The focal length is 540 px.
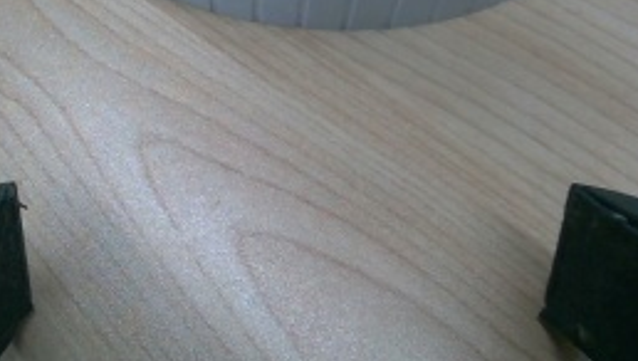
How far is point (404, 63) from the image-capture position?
122mm

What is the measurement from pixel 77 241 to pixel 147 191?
16 millimetres

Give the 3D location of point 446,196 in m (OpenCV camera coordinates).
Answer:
(0.024, 0.003, 0.109)

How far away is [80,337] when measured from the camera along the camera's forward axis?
0.088m

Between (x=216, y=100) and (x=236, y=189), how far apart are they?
21 millimetres

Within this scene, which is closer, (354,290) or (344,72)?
(354,290)

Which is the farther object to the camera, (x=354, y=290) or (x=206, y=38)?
(x=206, y=38)

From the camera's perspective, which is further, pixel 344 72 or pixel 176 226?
pixel 344 72

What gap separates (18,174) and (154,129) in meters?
0.028

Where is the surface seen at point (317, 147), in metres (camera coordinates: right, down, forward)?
(-0.001, -0.007, 0.110)

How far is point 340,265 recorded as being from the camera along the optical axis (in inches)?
3.94

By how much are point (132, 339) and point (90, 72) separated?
0.058m

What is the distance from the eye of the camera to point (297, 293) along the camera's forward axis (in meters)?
0.097

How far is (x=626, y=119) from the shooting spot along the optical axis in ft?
0.401

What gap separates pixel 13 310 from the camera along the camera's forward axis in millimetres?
76

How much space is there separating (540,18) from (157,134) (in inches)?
3.63

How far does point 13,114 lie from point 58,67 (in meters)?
0.014

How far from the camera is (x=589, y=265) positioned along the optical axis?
81 millimetres

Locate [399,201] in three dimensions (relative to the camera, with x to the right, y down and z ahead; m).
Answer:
(0.015, 0.004, 0.107)

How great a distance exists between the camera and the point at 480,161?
113 millimetres

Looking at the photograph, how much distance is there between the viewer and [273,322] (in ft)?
0.308
